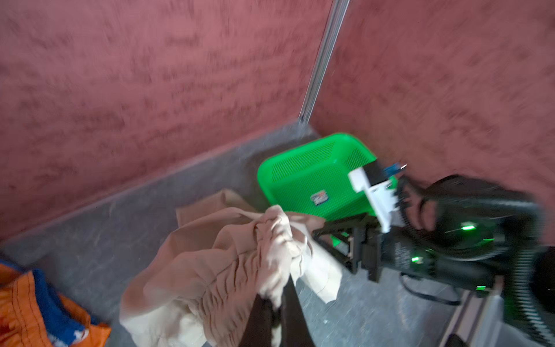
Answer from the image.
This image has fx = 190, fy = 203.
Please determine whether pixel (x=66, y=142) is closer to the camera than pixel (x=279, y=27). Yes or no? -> yes
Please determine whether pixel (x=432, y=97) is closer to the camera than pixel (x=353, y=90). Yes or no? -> yes
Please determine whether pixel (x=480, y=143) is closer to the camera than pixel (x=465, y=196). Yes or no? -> no
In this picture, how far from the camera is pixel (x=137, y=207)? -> 507 mm
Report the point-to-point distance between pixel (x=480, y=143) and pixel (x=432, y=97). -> 146 mm
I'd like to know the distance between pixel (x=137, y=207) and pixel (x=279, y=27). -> 570 mm
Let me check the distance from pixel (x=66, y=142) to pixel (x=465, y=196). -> 633 mm
